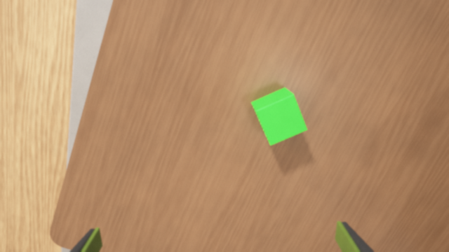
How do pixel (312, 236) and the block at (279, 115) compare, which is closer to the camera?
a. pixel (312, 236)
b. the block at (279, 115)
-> b
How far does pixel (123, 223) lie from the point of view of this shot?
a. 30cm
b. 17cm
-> a
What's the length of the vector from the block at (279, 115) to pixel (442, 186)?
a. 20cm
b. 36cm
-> a
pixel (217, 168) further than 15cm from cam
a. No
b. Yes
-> b
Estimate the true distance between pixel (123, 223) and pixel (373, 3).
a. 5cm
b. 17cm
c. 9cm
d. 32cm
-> d
